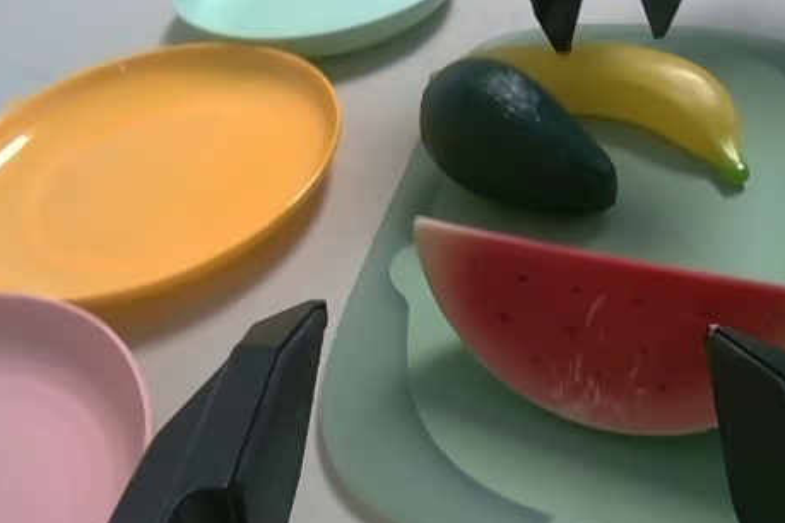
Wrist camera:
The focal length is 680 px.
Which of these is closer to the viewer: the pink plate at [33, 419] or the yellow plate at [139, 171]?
pink plate

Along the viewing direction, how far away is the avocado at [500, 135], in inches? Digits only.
11.2

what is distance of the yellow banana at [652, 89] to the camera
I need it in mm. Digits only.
330

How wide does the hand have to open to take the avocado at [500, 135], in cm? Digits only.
5.1

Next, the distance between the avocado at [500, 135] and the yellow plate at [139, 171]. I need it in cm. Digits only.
20.3

